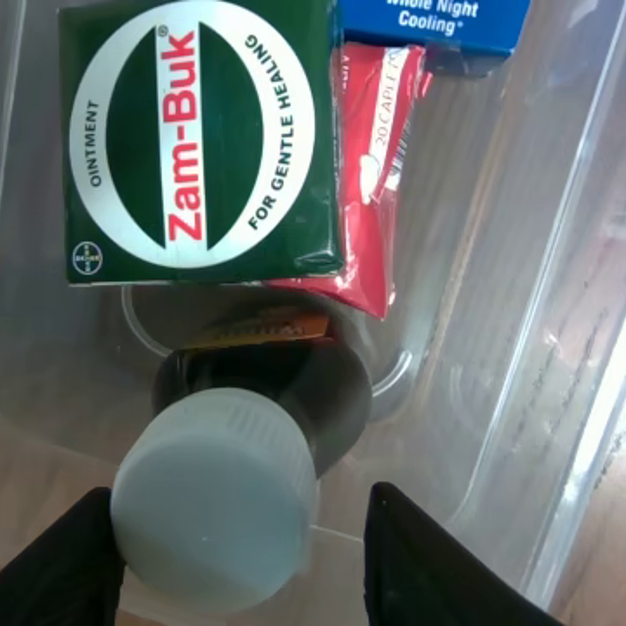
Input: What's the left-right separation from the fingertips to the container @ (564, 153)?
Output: 4.0 inches right
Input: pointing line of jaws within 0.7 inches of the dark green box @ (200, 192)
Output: no
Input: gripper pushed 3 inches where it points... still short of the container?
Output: yes
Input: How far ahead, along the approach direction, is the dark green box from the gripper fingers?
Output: ~1.9 inches
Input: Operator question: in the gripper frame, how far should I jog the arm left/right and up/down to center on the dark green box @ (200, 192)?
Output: 0.2 inches left, 1.7 inches up
